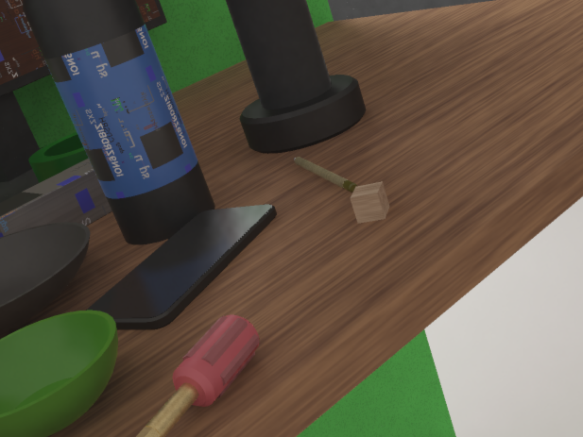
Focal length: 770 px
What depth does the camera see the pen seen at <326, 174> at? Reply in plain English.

0.585 m from the camera.

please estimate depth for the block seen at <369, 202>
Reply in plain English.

That's 0.489 m.

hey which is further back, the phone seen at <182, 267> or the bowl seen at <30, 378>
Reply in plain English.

I'd go with the phone.

